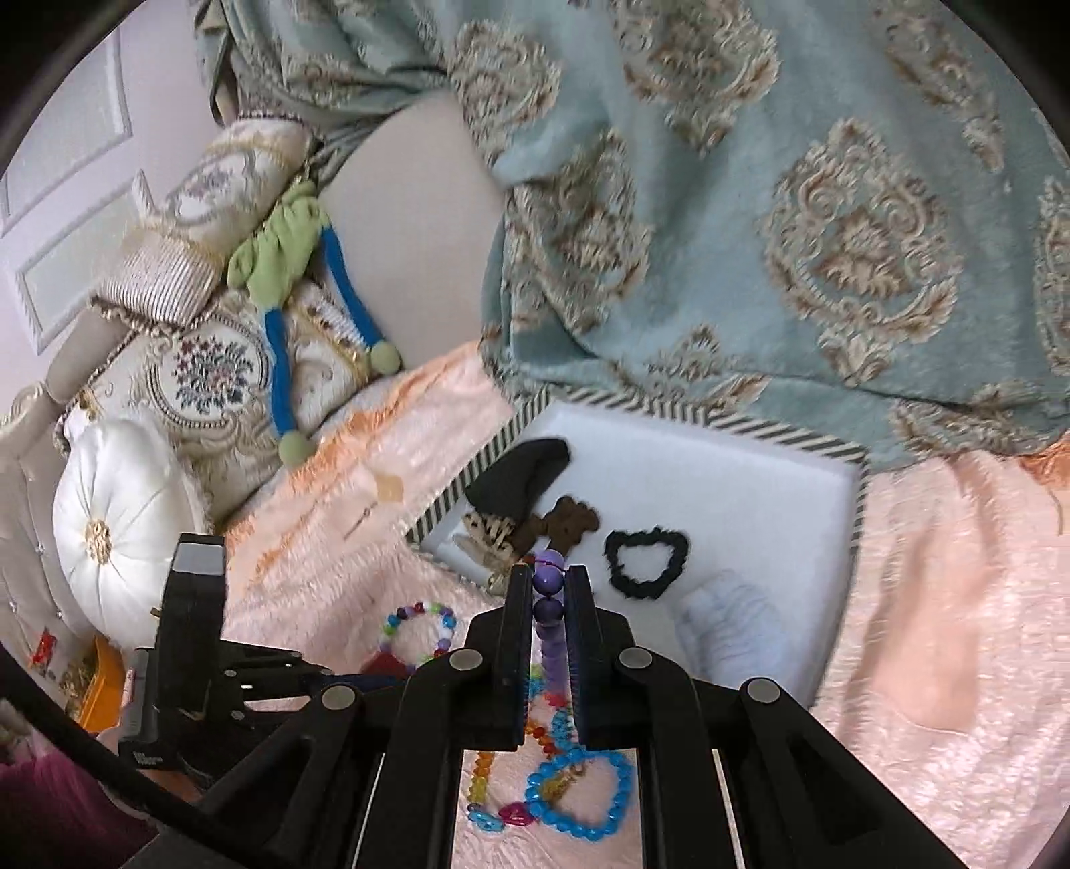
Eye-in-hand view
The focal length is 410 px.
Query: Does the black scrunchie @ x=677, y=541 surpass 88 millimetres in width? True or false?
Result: False
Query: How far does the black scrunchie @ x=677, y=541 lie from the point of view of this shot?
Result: 0.282 metres
